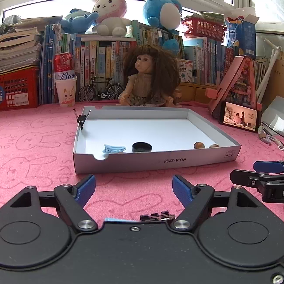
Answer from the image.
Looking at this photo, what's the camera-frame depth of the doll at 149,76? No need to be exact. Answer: 0.51 m.
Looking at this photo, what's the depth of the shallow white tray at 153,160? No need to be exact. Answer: 0.24 m.
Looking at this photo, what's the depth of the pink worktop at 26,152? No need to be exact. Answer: 0.24 m.
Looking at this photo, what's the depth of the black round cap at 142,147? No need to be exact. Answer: 0.29 m.
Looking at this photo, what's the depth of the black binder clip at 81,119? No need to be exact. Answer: 0.31 m.
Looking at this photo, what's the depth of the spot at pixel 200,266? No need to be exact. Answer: 0.04 m.
